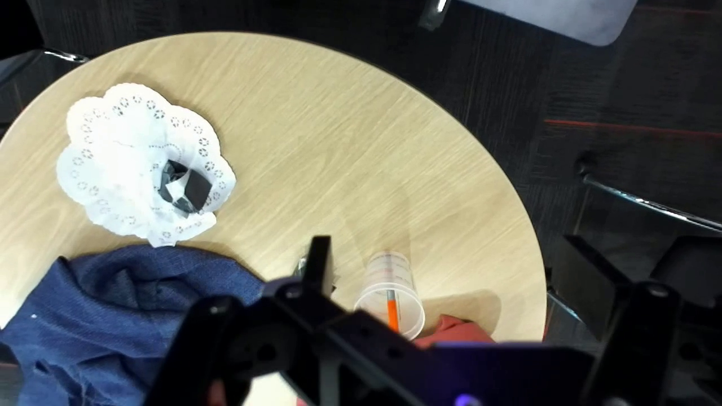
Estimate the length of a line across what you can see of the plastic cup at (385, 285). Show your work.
True span ≈ 8.8 cm
Opposite edges: (365, 274), (422, 306)
Apparent span = √((422 − 365)² + (306 − 274)²) = 65 px
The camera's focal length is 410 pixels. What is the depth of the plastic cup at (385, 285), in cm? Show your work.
Distance = focal length × true span / apparent span = 410 × 8.8 / 65 = 55.5 cm
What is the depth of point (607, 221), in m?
1.41
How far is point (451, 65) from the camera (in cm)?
121.4
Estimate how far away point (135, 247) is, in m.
0.61
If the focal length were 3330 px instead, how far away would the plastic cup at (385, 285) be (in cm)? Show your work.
Distance = focal length × true span / apparent span = 3330 × 8.8 / 65 = 450.8 cm
